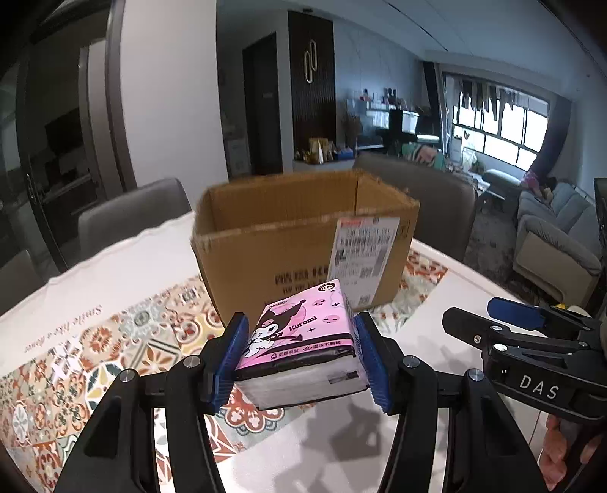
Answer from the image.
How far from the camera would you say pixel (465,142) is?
approx. 375.8 centimeters
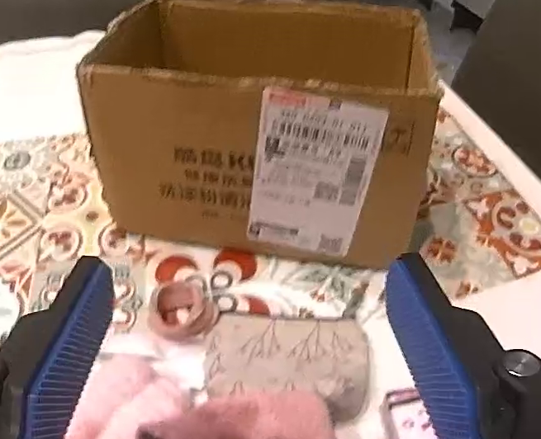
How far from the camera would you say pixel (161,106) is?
approx. 30.4 centimeters
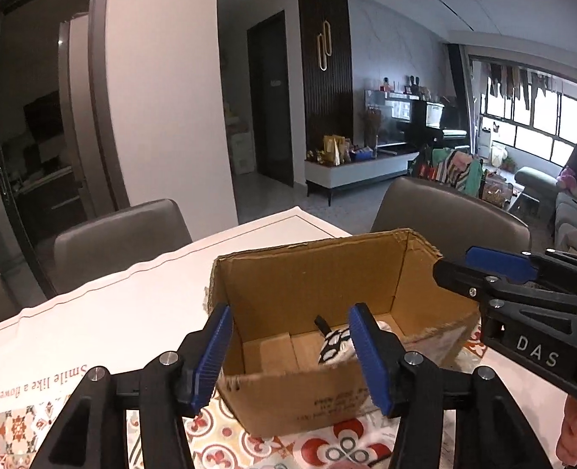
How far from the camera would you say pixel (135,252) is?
approx. 53.4 centimeters
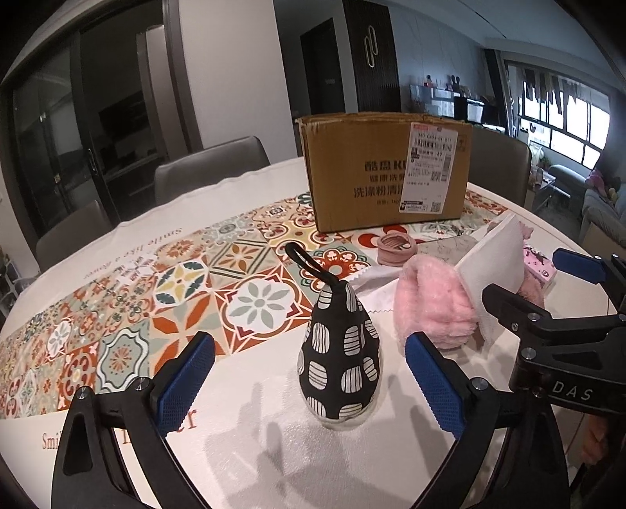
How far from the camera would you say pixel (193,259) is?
approx. 32.6 centimeters
